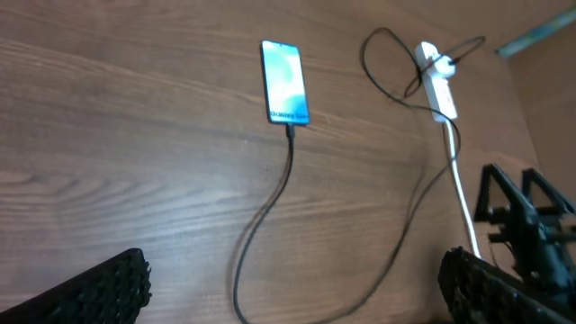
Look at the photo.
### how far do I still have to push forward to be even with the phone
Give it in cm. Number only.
41.7

